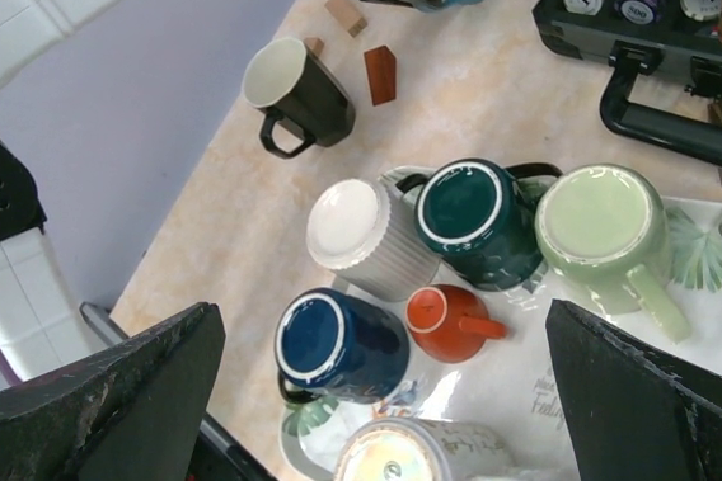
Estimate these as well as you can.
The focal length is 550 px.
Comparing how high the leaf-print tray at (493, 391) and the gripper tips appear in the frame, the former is lower.
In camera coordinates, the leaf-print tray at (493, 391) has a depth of 0.44 meters.
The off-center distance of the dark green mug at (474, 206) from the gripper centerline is 0.06 meters right.
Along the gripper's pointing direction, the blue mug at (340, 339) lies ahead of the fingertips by 0.13 meters.
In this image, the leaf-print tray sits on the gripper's right.
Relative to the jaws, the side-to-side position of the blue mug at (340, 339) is 0.04 meters left.
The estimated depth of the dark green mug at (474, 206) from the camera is 0.41 meters.
